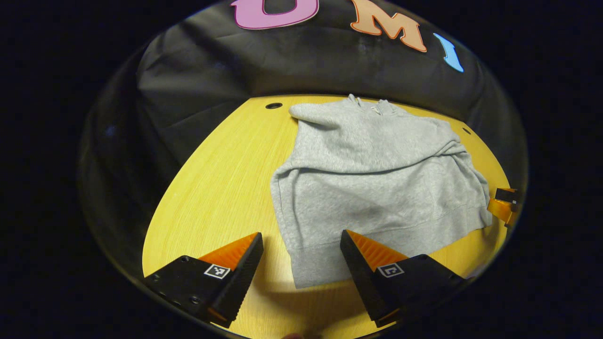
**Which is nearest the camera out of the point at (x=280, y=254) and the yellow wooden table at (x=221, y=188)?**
the point at (x=280, y=254)

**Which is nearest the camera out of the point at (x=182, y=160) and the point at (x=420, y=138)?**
the point at (x=420, y=138)

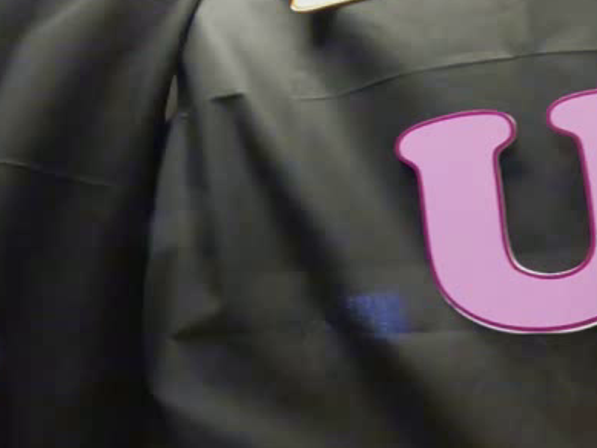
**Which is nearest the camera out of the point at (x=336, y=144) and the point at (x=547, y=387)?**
the point at (x=547, y=387)

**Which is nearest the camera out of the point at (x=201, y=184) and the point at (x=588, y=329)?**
the point at (x=588, y=329)

